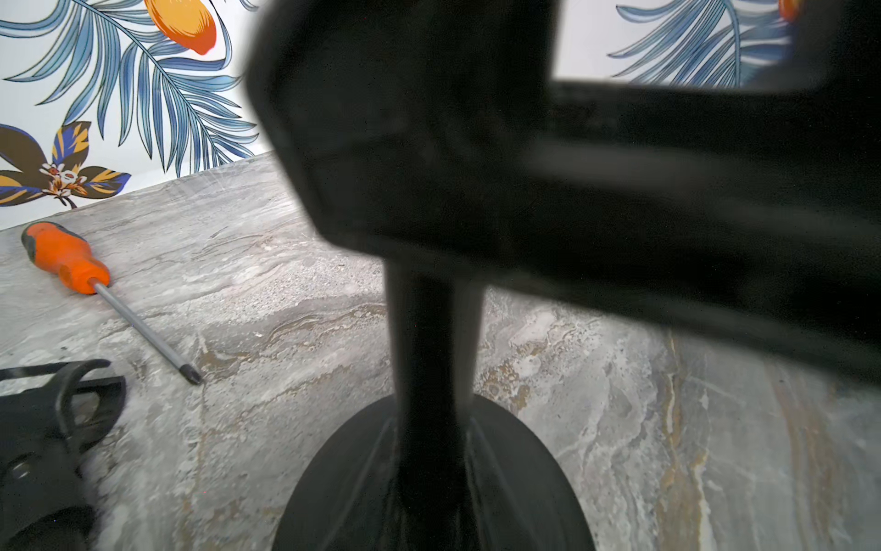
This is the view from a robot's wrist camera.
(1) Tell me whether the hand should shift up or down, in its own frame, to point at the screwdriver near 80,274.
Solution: down
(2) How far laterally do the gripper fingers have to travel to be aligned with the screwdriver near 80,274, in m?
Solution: left by 0.257
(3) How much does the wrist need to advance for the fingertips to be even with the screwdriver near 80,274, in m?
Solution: 0.134
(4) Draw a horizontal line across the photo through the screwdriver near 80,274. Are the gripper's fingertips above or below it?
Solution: below
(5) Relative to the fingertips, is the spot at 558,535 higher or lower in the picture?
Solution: lower
